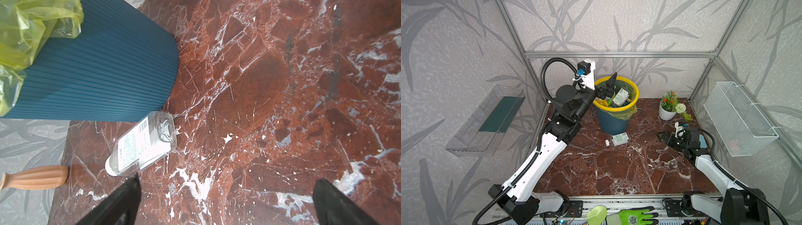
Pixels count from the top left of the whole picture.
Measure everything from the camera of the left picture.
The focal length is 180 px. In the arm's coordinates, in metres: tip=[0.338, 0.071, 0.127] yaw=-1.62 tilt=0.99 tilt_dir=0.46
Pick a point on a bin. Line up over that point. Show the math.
Bin: at (103, 80)
Spot straight below the gripper: (290, 170)
Offset right in the image ≈ -0.202 m
Offset up in the image ≈ 0.107 m
Image right, in the arm's axes = (cos(yaw), sin(yaw)) = (cos(-1.62), sin(-1.62)) = (-0.049, -0.999)
Image up, in the arm's axes = (-sin(yaw), cos(yaw)) = (0.999, -0.049)
Move = offset right × image right + offset up × image up = -0.202 × (-0.049, -0.999) + 0.107 × (0.999, -0.049) = (0.117, 0.197) m
Target = tip + move = (0.338, 0.071) + (0.117, 0.197) = (0.455, 0.268) m
Length of the move = √(0.117² + 0.197²) = 0.229 m
Lined up before moving (within 0.02 m)? 0.229 ≥ 0.02, so no
